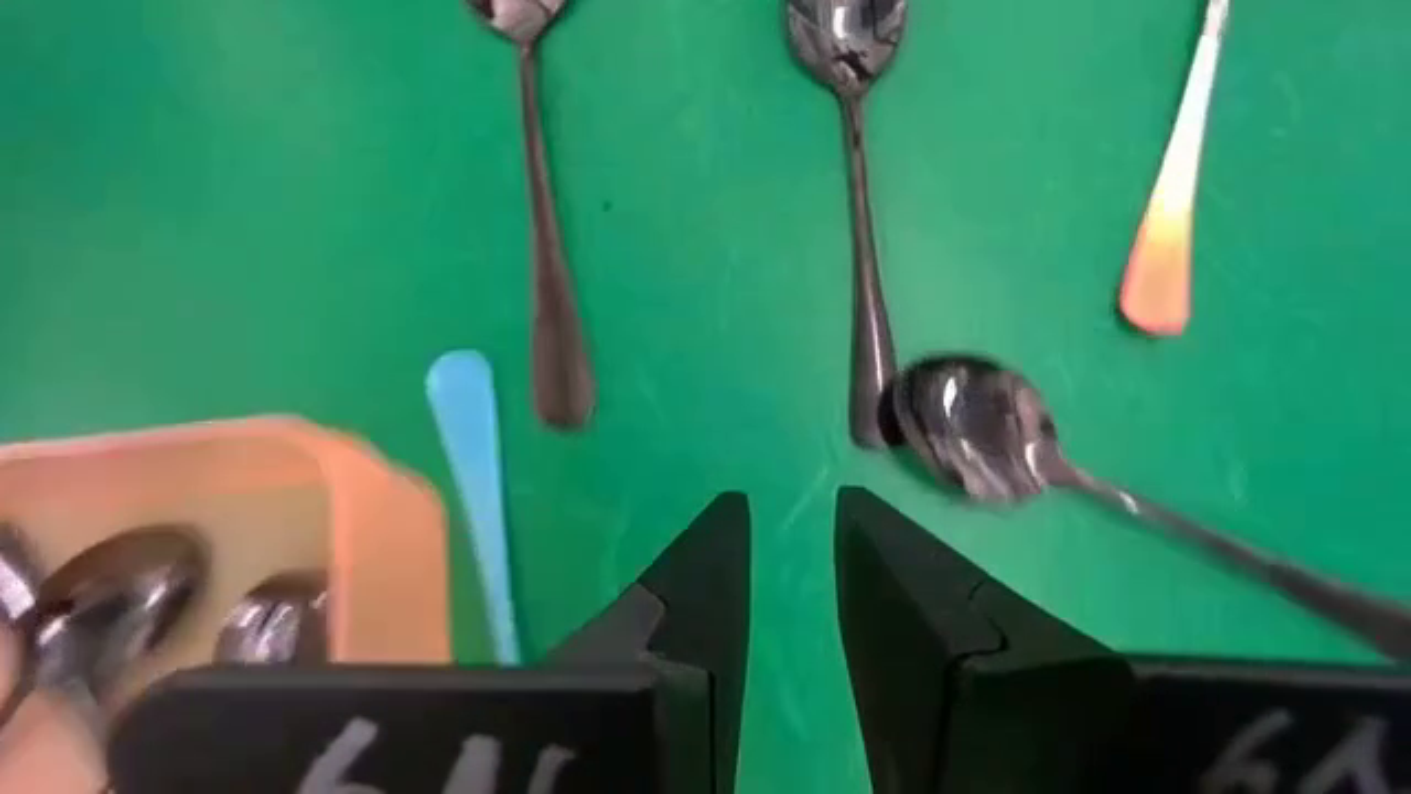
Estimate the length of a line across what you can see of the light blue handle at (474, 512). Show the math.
Actual size ≈ 9.5 cm
Endpoints: (455, 351), (492, 651)
Size in pixels = √((492 − 455)² + (651 − 351)²) = 302 px
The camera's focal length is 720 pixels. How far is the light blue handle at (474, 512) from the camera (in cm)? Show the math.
Distance = focal length × actual size / size in pixels = 720 × 9.5 / 302 = 22.6 cm
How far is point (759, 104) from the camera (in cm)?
23.7
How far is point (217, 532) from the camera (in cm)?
22.7
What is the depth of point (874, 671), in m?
0.08
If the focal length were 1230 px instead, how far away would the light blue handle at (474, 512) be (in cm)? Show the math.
Distance = focal length × actual size / size in pixels = 1230 × 9.5 / 302 = 38.7 cm
